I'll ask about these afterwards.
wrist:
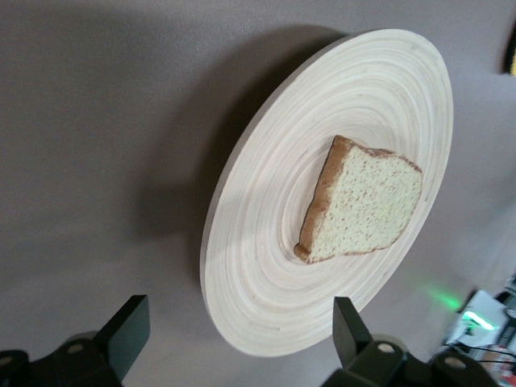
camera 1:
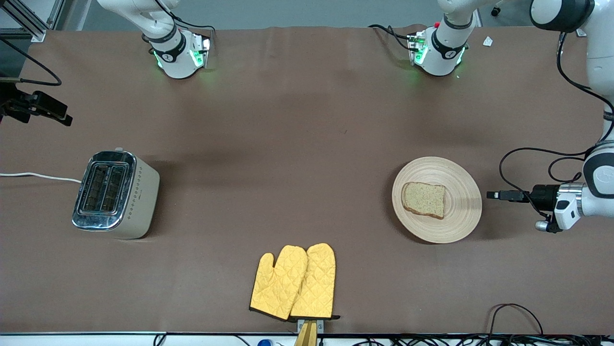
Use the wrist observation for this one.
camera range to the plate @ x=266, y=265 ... 274mm.
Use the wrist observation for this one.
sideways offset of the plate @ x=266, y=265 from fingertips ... Right by 15mm.
